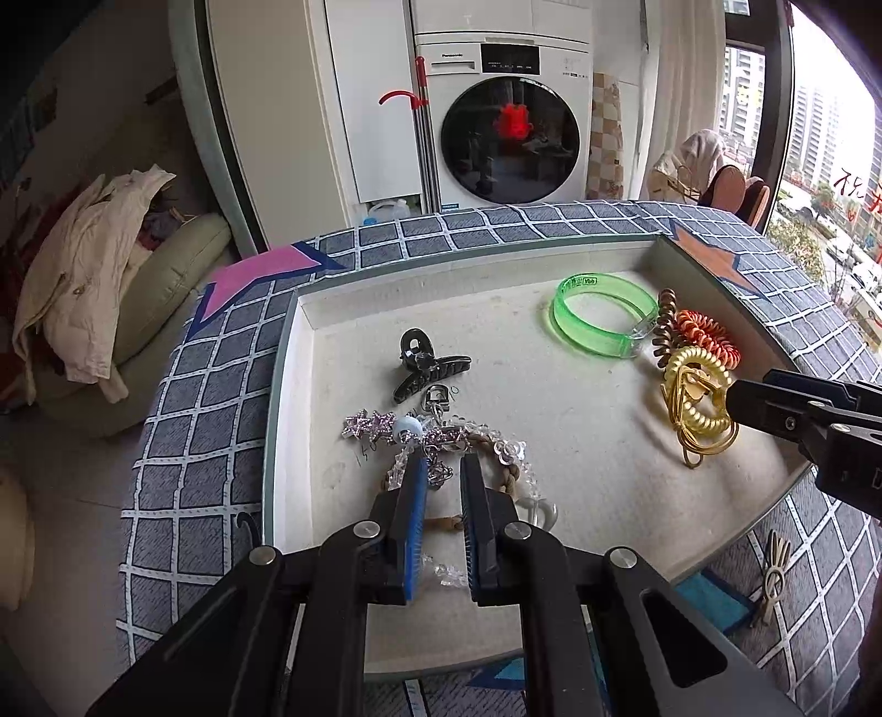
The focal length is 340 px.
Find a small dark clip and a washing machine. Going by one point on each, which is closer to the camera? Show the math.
Small dark clip: pixel (427, 369), depth ≈ 17.0 cm
Washing machine: pixel (510, 100), depth ≈ 83.4 cm
Depths: 17.0 < 83.4
Closer to the camera: small dark clip
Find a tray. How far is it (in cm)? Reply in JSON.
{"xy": [604, 454], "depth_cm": 14.8}
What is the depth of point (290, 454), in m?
0.14
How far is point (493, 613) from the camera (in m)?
0.11
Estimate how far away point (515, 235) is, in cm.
30.2
